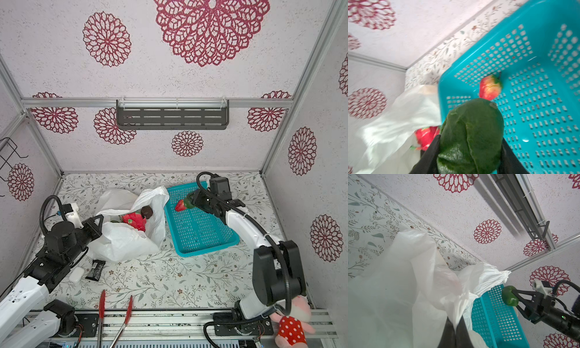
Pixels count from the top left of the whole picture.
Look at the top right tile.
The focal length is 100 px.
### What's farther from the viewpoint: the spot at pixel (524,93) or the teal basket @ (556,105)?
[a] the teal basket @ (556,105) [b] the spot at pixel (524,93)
b

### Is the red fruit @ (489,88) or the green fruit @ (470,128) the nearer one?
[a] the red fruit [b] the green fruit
b

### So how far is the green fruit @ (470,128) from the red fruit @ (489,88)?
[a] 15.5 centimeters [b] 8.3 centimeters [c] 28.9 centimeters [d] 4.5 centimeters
a

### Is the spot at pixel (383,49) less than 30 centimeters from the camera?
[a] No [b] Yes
a

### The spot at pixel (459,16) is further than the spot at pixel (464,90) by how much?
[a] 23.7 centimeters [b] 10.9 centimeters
b

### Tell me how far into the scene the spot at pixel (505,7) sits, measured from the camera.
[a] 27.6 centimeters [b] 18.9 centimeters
a

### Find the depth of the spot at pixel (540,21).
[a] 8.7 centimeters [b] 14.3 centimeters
b

